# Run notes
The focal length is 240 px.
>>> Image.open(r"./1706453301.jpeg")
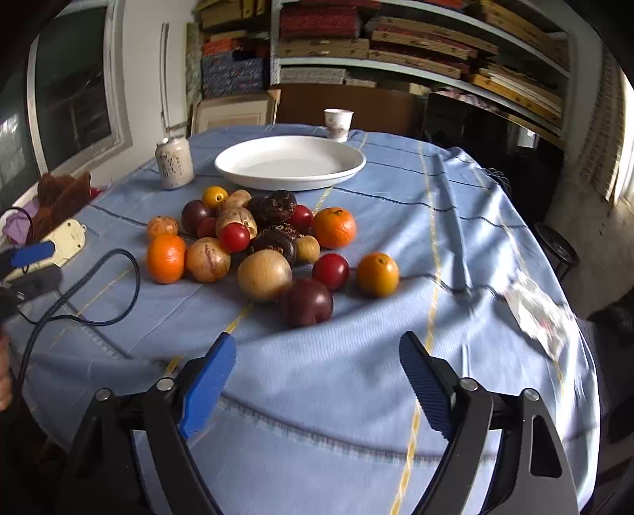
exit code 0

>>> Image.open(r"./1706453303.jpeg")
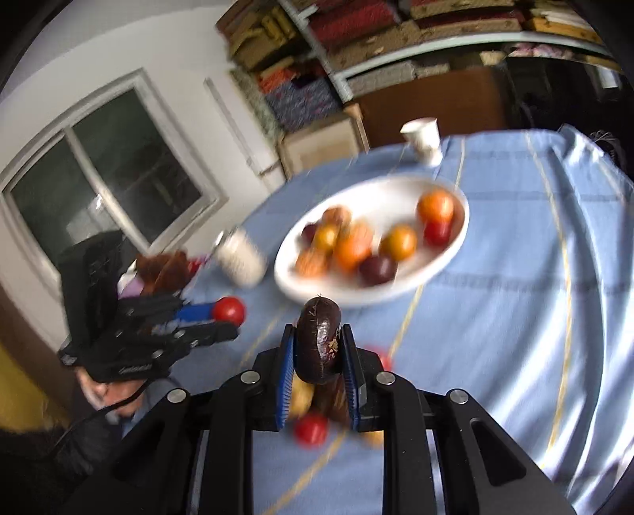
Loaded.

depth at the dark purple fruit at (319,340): 10.3 centimetres
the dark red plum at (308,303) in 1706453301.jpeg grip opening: 3.8 centimetres
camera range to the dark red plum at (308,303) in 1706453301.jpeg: 16.8 centimetres
